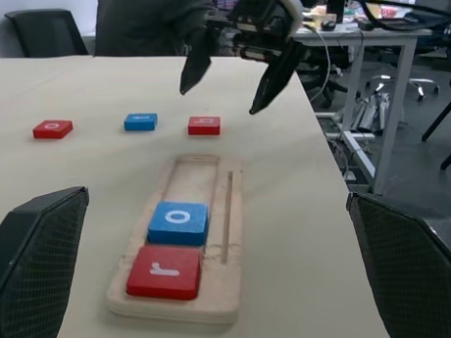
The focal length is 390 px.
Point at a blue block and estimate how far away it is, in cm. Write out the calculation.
Pixel: (177, 222)
Edges: (150, 222), (208, 225)
Apparent size = √((208 - 150)² + (225 - 222)²) = 58 px
True size ≈ 3.3 cm
Depth = focal length · true size / apparent size = 390 · 3.3 / 58 = 22.2 cm
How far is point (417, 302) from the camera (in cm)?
7.2
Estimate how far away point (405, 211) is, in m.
0.08
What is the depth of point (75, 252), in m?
0.09
